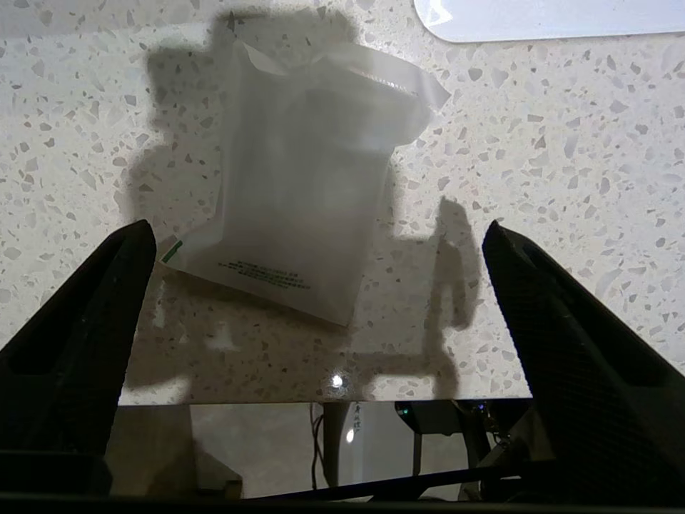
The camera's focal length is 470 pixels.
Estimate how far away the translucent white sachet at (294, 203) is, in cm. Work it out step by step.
True span ≈ 8.2 cm
Opposite edges: (262, 299), (350, 43)
Span in pixels = √((350 − 262)² + (299 − 43)²) = 271 px
Depth = focal length × true span / span in pixels = 470 × 8.2 / 271 = 14.2 cm
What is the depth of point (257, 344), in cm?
17.8
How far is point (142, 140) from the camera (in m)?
0.16
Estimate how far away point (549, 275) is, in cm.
11.0
